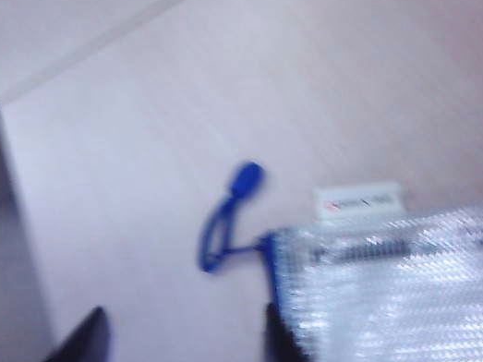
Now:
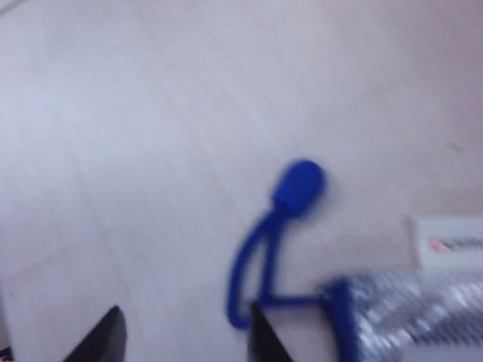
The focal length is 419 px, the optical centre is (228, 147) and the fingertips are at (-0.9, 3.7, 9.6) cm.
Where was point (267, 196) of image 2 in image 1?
[224, 187]
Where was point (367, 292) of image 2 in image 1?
[286, 237]
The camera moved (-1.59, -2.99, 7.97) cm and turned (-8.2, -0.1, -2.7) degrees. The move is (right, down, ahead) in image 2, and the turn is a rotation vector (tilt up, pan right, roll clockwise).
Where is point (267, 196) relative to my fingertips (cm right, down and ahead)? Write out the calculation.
Match in image 1: (224, 187)
Lens distortion: small
Without the rotation = (224, 187) rotated by (8.2, 0.1, 2.7) degrees = (224, 127)
Parallax in y = 127 - 196 = -69 px
Pixels from centre = 127 - 147 = -20 px
Depth = (focal length * move down - pixels from centre * move ahead) / parallax = (419 * (-2.99) - (-20) * 7.97) / (-69) = (-1252.81 - (-159.4)) / (-69) = -1093.41 / (-69) = 15.8 cm
Right of the camera = (x - centre x) * depth / focal length = (267 - 228) * 15.8 / 419 = 1.5 cm
Down from the camera = (y - centre y) * depth / focal length = (196 - 147) * 15.8 / 419 = 1.8 cm
From the fingertips = (right, down, depth) - fingertips = (1.5, 1.8, 15.8) - (-0.9, 3.7, 9.6) = (2.4, -1.9, 6.2) cm
Between the fingers? no
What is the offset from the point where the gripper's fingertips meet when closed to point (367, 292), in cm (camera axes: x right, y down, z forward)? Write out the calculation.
Match in image 1: (286, 237)
Lens distortion: small
Without the rotation = (286, 237) rotated by (8.2, 0.1, 2.7) degrees = (283, 178)
Parallax in y = 178 - 292 = -114 px
Pixels from centre = 178 - 147 = 31 px
Depth = (focal length * move down - pixels from centre * move ahead) / parallax = (419 * (-2.99) - 31 * 7.97) / (-114) = (-1252.81 - 247.07) / (-114) = -1499.88 / (-114) = 13.2 cm
Right of the camera = (x - centre x) * depth / focal length = (367 - 228) * 13.2 / 419 = 4.4 cm
Down from the camera = (y - centre y) * depth / focal length = (292 - 147) * 13.2 / 419 = 4.6 cm
From the fingertips = (right, down, depth) - fingertips = (4.4, 4.6, 13.2) - (-0.9, 3.7, 9.6) = (5.3, 0.9, 3.6) cm
Between the fingers? no
